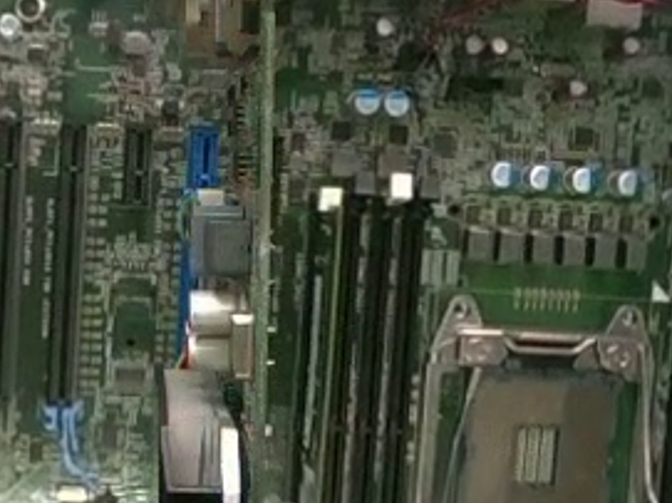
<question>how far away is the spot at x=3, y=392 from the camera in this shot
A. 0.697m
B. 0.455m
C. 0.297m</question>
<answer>C. 0.297m</answer>
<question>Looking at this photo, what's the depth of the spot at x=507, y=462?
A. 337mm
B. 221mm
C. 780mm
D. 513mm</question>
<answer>A. 337mm</answer>
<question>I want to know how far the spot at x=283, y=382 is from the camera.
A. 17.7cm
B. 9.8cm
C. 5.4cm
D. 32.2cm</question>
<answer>D. 32.2cm</answer>
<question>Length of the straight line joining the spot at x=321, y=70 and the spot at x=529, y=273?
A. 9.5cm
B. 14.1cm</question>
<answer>A. 9.5cm</answer>
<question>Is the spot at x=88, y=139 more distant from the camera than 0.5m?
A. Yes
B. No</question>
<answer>B. No</answer>
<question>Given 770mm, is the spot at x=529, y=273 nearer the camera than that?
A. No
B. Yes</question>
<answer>B. Yes</answer>
